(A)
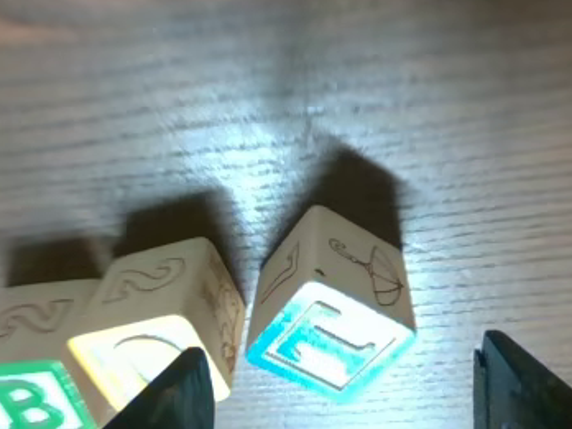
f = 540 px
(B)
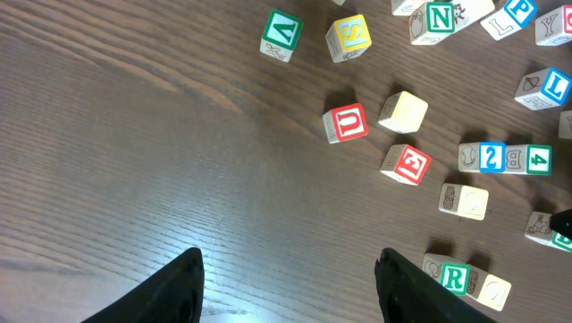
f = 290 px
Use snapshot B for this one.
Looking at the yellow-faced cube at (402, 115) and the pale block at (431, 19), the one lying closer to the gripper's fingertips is the yellow-faced cube.
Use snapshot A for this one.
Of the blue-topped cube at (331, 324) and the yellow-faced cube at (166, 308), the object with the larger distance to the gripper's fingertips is the yellow-faced cube.
